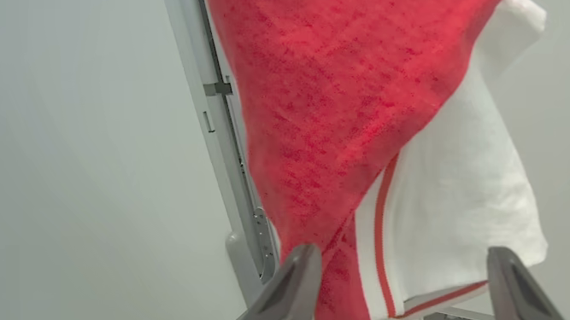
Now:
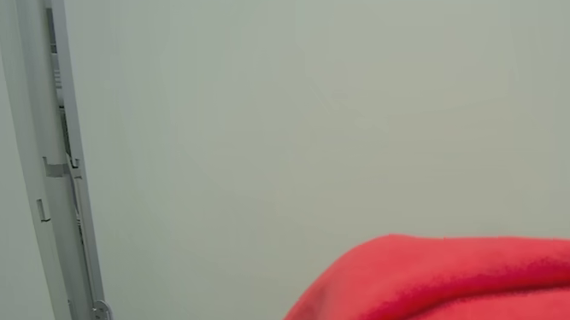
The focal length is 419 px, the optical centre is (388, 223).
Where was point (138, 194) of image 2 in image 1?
hidden
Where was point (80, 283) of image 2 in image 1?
[242, 192]
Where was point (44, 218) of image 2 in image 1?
[210, 129]
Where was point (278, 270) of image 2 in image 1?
hidden
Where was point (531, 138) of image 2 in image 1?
out of view
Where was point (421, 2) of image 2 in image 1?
out of view
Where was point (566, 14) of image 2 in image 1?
out of view
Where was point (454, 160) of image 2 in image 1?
out of view
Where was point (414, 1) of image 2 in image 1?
out of view
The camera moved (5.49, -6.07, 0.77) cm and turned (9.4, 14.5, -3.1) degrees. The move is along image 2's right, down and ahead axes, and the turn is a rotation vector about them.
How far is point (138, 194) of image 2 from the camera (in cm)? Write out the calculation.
Same point in image 1: hidden, so can't triangulate
Depth ≈ 68.9 cm
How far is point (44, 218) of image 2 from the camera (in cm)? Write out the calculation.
Same point in image 1: (210, 129)
Lens distortion: too large to triangulate
Depth ≈ 60.1 cm
